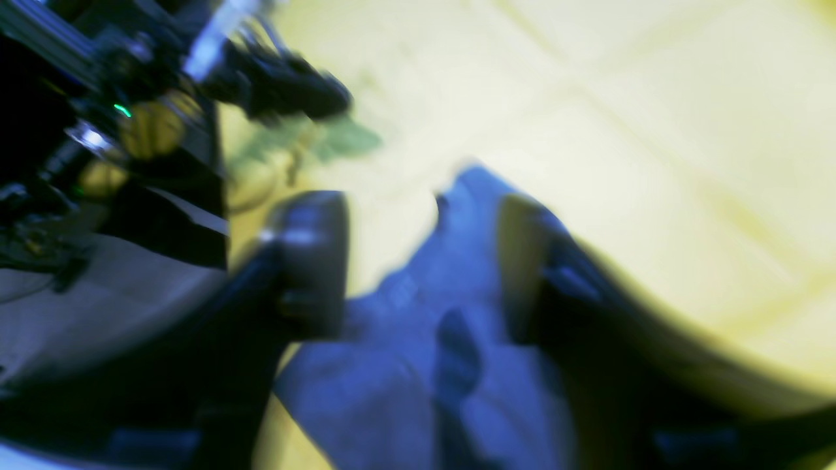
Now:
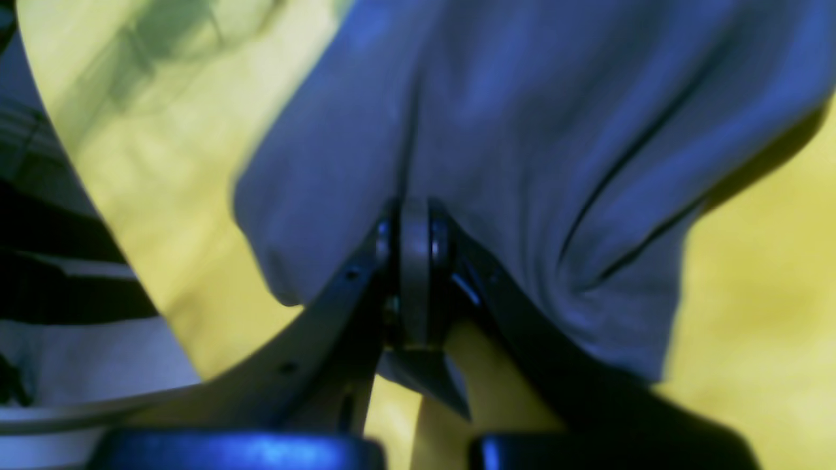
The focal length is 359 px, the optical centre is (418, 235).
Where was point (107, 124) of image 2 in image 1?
[245, 224]
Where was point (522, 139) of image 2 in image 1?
[459, 406]
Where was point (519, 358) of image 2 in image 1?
on the gripper
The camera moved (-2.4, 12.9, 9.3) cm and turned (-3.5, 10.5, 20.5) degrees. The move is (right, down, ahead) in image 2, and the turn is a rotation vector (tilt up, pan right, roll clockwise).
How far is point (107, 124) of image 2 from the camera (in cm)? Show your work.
Same point in image 1: (245, 224)
Lens distortion: small
With the camera's turn undone = (245, 224) rotated by (3.5, -10.5, -20.5) degrees = (161, 281)
Shift in y = 281 - 124 = 157 px
Pixels from centre = 281 - 235 = 46 px
Depth = (focal length * move down - pixels from centre * move ahead) / shift = (359 * 12.9 - 46 * 9.3) / 157 = (4631.1 - 427.8) / 157 = 4203.3 / 157 = 26.8 cm
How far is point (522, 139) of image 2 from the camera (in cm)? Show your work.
Same point in image 1: (459, 406)
Lens distortion: small
With the camera's turn undone = (459, 406) rotated by (3.5, -10.5, -20.5) degrees = (445, 365)
Shift in y = 365 - 139 = 226 px
Pixels from centre = 365 - 235 = 130 px
Depth = (focal length * move down - pixels from centre * move ahead) / shift = (359 * 12.9 - 130 * 9.3) / 226 = (4631.1 - 1209) / 226 = 3422.1 / 226 = 15.1 cm
